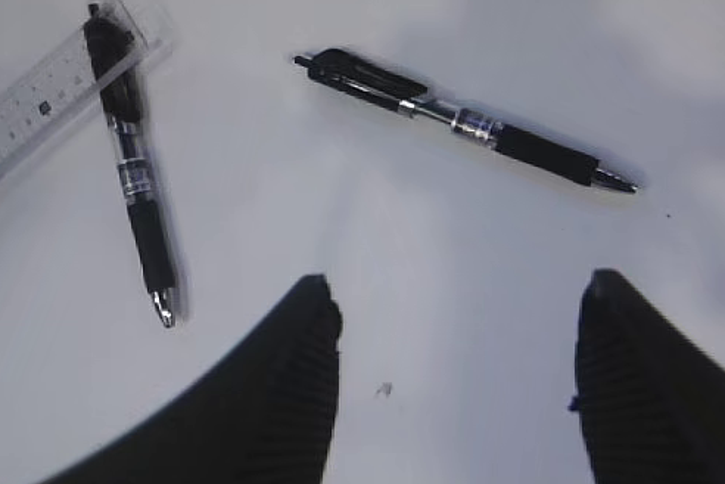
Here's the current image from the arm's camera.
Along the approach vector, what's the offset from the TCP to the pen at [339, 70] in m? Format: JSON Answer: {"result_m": 0.182}
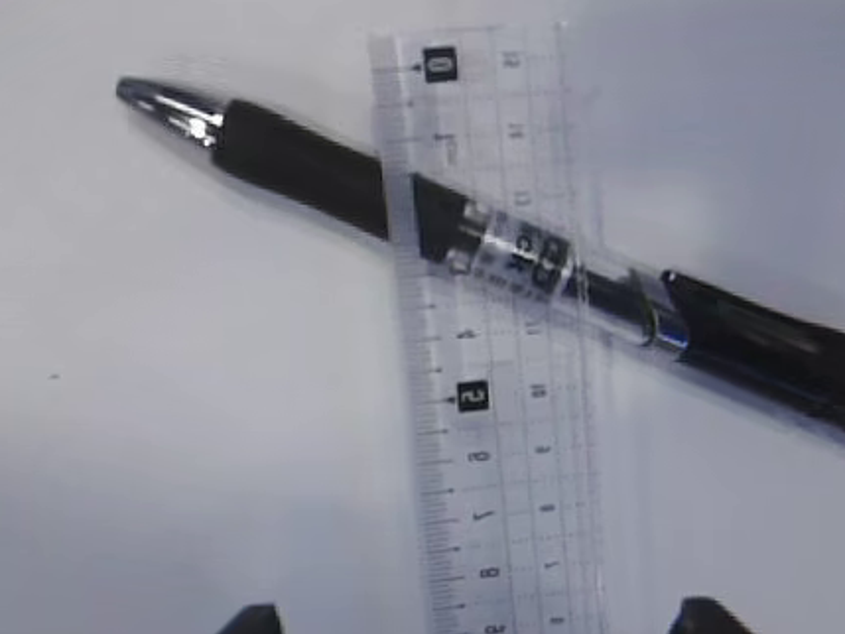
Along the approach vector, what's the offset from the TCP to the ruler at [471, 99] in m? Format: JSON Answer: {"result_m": 0.057}
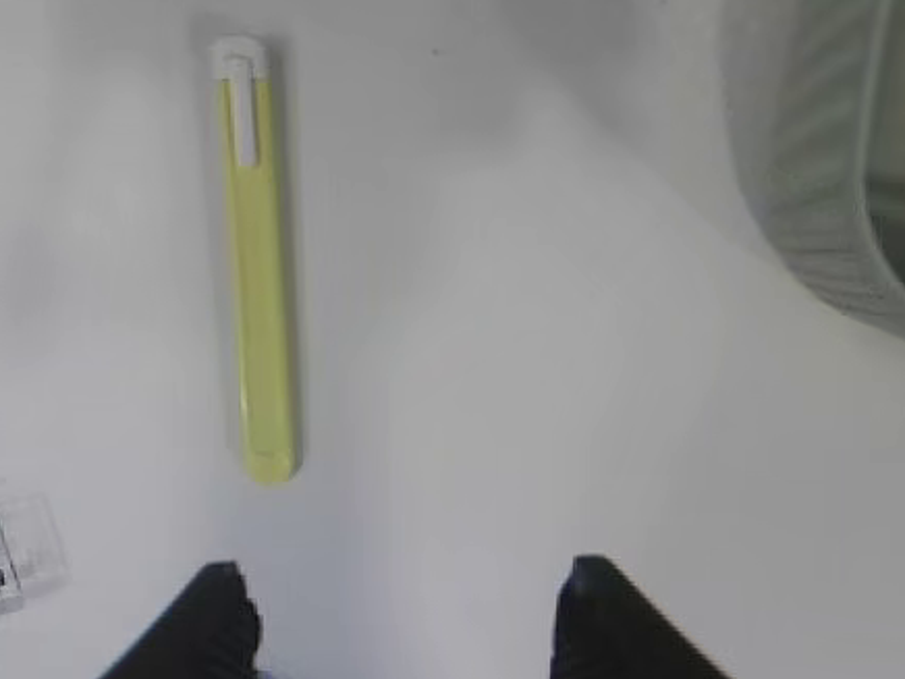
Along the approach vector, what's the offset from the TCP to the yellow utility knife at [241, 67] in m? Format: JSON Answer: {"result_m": 0.198}
